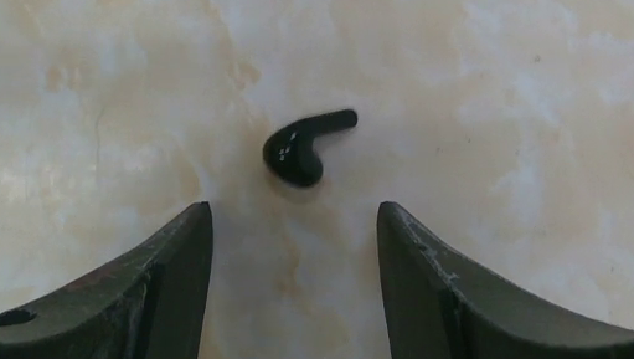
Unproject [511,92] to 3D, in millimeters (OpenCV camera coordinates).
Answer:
(65, -29, 179)

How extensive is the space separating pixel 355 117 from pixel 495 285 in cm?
8.3

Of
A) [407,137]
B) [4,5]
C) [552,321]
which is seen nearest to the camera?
[552,321]

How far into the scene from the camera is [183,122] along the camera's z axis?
6.00 inches

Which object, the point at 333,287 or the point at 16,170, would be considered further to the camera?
the point at 333,287

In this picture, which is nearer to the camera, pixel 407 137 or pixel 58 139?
pixel 58 139

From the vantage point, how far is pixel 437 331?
86mm

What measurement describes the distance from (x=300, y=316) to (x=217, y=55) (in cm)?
8.0

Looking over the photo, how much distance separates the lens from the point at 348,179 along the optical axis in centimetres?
16.4

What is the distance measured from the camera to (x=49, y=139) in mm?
144

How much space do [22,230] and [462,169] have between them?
13.0 centimetres

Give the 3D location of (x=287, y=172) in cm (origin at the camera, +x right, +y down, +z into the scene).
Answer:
(-0.9, -0.2, 15.7)

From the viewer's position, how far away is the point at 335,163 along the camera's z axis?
0.163 meters

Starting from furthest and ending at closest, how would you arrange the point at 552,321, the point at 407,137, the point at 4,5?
the point at 407,137
the point at 4,5
the point at 552,321

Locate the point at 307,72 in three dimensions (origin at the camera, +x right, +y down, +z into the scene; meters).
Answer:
(-0.003, -0.033, 0.162)

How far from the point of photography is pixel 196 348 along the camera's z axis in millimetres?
129

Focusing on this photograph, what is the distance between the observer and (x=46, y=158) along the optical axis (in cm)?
14.4

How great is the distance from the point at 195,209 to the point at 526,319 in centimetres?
8.7

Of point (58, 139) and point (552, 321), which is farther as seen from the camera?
point (58, 139)

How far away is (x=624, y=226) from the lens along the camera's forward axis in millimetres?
189

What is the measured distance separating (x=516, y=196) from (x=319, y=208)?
0.221ft

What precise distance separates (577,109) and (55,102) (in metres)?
0.167

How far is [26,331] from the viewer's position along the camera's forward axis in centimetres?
6.6
